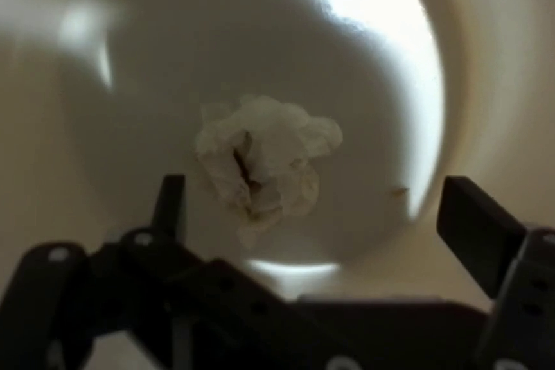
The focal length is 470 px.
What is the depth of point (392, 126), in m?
0.212
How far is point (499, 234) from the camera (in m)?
0.126
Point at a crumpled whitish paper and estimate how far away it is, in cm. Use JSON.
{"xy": [275, 146], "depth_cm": 17.3}
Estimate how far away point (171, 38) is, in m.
0.203
